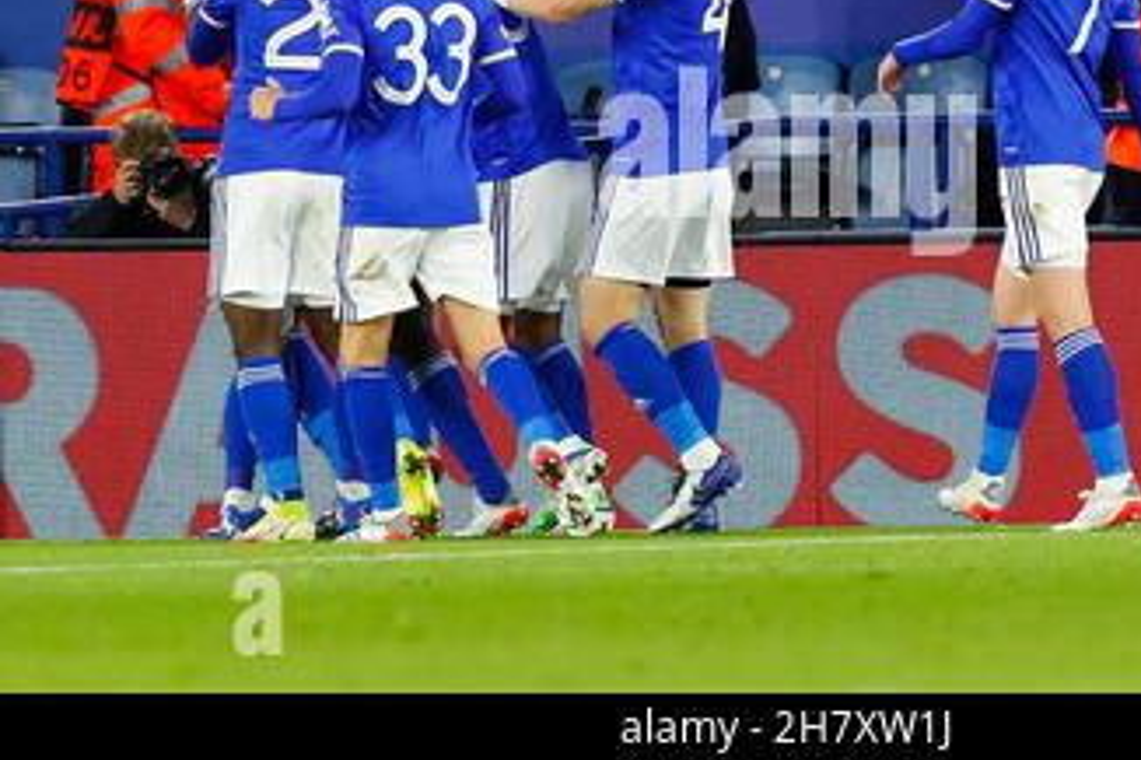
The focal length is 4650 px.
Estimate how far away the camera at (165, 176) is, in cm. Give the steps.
Opposite edges: (141, 177), (196, 178)
Real size ≈ 19.6 cm
Size in the image = √((196 − 141)² + (178 − 177)²) = 55 px
Distance = focal length × real size / size in the image = 4650 × 19.6 / 55 = 1657.1 cm
